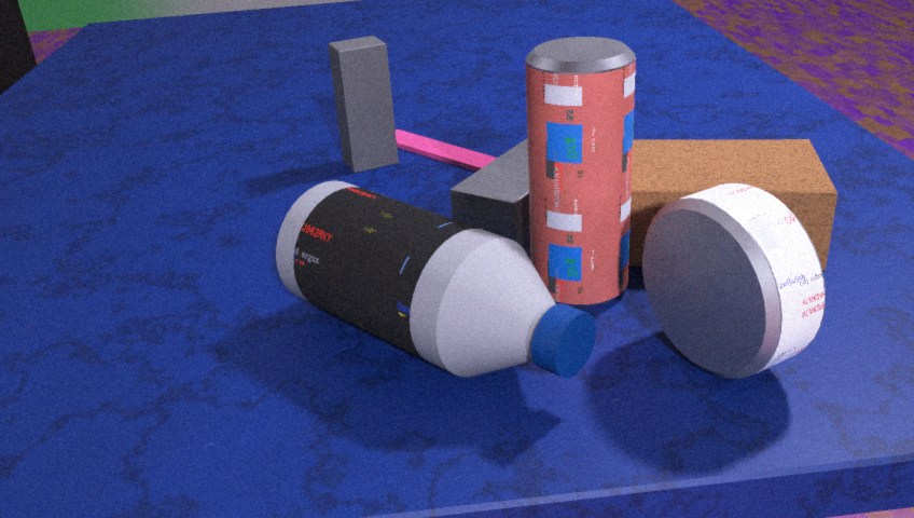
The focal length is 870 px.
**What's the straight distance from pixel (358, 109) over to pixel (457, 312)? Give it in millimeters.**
Roughly 295 mm.

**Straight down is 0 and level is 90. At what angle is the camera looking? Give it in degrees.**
Roughly 62 deg.

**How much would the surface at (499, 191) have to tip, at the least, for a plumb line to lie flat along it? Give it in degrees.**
Roughly 90 deg.

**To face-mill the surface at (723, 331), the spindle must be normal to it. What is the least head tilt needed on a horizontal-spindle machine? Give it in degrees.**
Roughly 0 deg.

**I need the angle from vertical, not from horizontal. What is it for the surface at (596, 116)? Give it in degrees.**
Roughly 0 deg.

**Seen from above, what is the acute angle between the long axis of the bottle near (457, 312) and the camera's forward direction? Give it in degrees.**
Roughly 45 deg.

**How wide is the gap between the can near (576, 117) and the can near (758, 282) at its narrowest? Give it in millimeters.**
Roughly 24 mm.

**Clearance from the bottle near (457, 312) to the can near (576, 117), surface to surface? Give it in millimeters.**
Roughly 28 mm.

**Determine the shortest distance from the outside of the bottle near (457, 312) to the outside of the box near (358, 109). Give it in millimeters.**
Roughly 157 mm.

